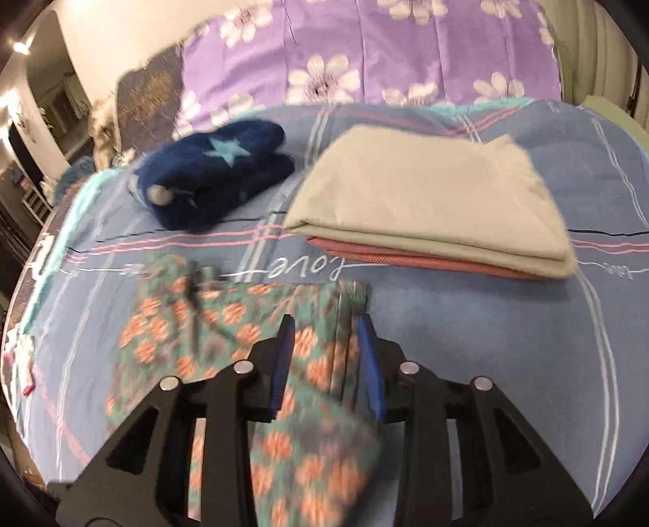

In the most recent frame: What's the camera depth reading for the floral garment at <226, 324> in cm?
19
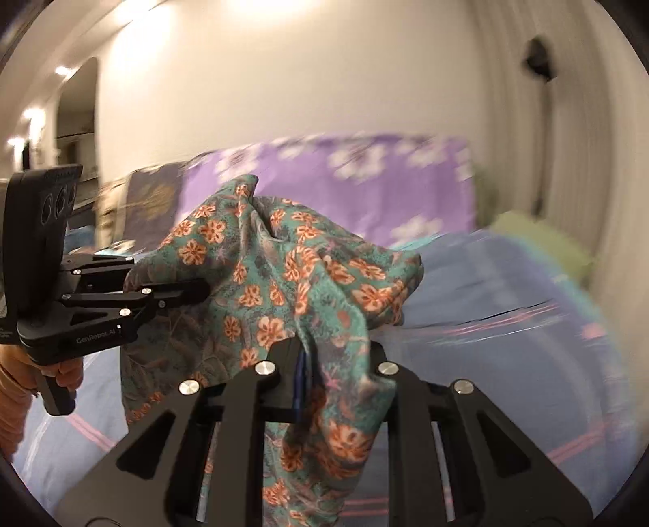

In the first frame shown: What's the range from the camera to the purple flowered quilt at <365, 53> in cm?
57
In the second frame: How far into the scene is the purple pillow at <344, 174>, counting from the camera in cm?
106
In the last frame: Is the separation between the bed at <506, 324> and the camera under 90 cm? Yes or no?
yes
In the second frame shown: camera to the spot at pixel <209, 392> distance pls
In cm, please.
7
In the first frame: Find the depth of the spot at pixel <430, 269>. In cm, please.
18
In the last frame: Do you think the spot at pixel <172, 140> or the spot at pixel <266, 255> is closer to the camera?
spot at pixel <266, 255>
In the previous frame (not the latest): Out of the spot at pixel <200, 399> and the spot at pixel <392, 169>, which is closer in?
spot at pixel <200, 399>
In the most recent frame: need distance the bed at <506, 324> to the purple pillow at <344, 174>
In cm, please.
88
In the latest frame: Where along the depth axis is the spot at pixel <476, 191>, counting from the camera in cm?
101
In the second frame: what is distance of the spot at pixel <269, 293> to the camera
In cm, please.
15
